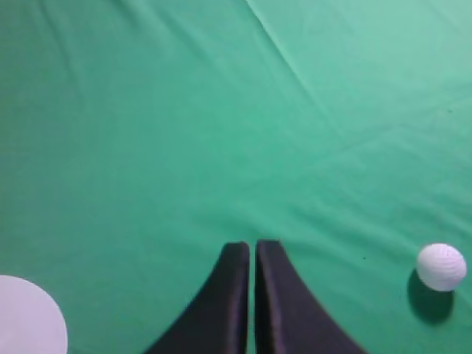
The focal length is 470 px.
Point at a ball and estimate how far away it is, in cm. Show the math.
Pixel: (442, 266)
Endpoints: (441, 244), (441, 291)
Span in pixels = 291 - 244 = 47 px
Actual span: about 3.8 cm
Depth = focal length * actual span / span in pixels = 470 * 3.8 / 47 = 38.0 cm
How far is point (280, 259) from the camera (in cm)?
10.6
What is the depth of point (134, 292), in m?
0.386
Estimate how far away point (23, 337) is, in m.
0.357
